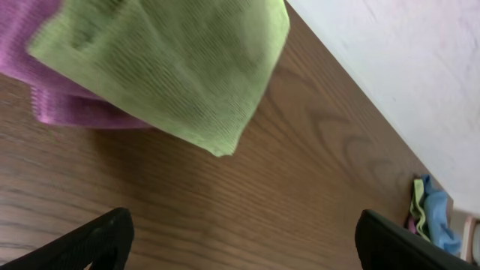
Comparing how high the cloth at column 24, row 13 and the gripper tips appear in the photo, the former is higher.
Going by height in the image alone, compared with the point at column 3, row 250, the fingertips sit higher.
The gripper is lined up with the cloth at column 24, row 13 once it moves 104 millimetres left and 73 millimetres up.
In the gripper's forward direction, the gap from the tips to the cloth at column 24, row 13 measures 59 millimetres.
